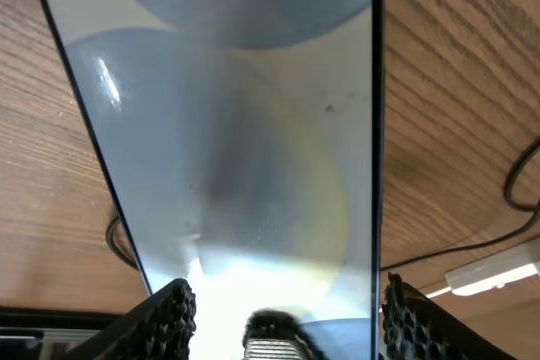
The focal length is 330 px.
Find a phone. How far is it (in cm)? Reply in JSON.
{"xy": [228, 86], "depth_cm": 6.4}
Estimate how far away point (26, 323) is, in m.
0.343
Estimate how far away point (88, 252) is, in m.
0.258
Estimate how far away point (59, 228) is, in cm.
22.5
